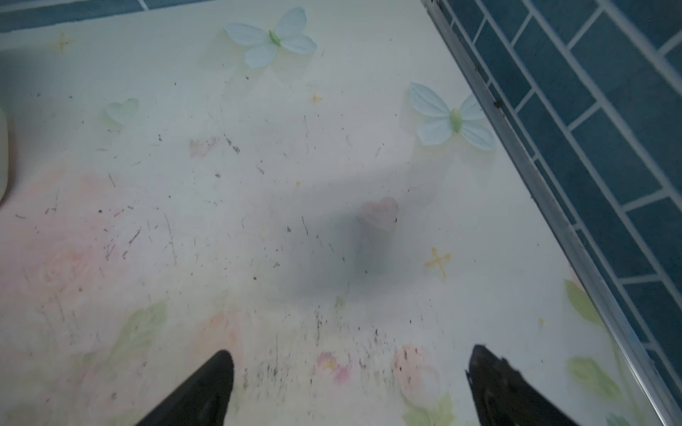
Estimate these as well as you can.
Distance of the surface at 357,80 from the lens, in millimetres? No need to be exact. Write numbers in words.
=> Two hundred ninety-three millimetres
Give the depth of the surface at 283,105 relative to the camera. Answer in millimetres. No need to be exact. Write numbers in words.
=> Two hundred seventy-five millimetres
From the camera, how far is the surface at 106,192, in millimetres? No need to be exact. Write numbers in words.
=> Two hundred thirty-one millimetres
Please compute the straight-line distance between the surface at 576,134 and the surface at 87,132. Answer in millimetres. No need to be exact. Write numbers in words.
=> Five hundred nineteen millimetres
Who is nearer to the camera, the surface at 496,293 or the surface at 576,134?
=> The surface at 496,293
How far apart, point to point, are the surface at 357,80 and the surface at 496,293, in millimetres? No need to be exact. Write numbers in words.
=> Two hundred sixty-five millimetres
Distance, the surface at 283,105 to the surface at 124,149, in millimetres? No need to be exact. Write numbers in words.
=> One hundred sixty-eight millimetres
